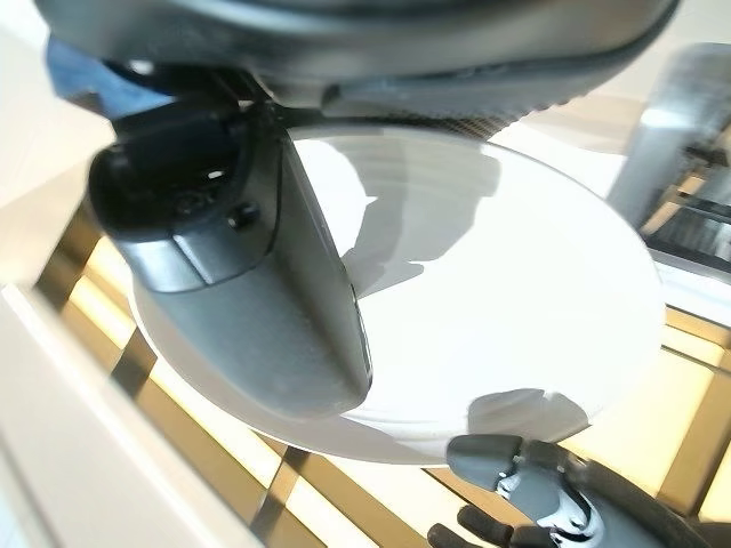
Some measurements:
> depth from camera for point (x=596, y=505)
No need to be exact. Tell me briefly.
From the lens, point (x=596, y=505) is about 15 centimetres away.
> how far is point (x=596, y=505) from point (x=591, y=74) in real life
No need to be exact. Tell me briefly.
Point (x=591, y=74) and point (x=596, y=505) sit about 17 centimetres from each other.
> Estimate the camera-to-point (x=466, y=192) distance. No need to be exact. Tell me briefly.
Point (x=466, y=192) sits 12 centimetres from the camera.
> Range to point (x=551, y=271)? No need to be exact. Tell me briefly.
The camera is separated from point (x=551, y=271) by 14 centimetres.
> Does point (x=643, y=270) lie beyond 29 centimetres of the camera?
no
